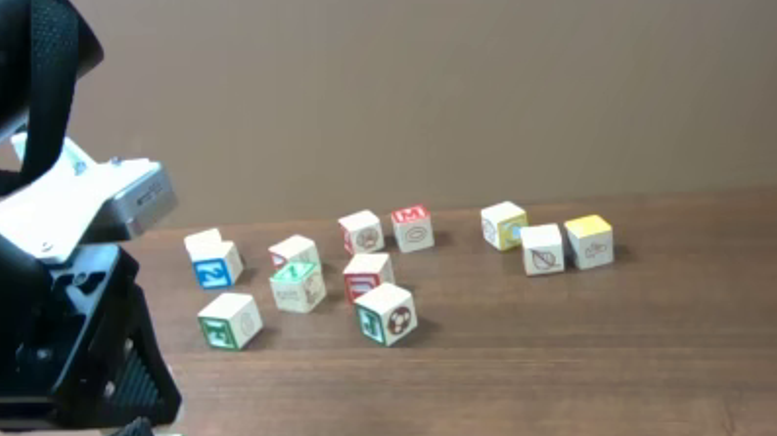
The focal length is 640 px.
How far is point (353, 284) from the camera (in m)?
0.495
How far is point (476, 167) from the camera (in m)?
0.631
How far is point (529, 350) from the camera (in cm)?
42.1
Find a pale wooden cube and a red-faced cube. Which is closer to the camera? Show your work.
Pale wooden cube: pixel (384, 305), depth ~ 44.2 cm
Red-faced cube: pixel (366, 270), depth ~ 48.9 cm
Depths: 44.2 < 48.9
Answer: pale wooden cube
